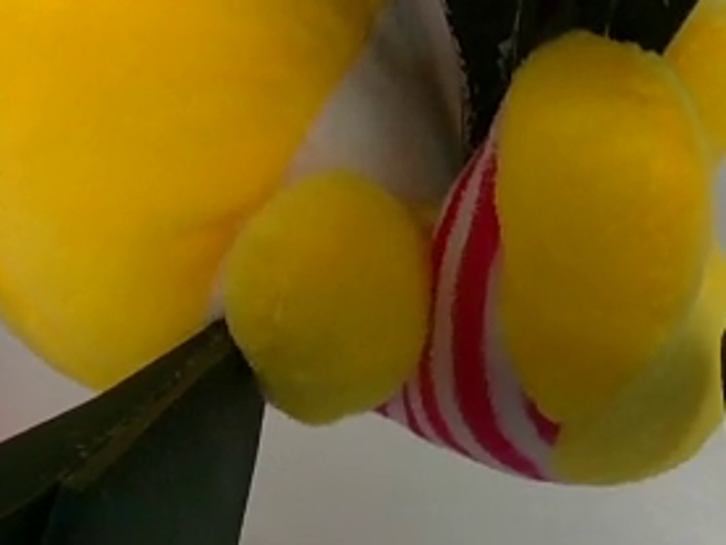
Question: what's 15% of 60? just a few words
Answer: It's 9

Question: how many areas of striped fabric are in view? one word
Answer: One

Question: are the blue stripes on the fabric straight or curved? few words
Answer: Curved, but they're red, not blue

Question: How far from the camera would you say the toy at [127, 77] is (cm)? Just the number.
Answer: 14

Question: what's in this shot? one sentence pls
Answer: A close-up of a soft yellow plush item with a red and white striped section, with dark gripper fingers near it and a pale surface behind.

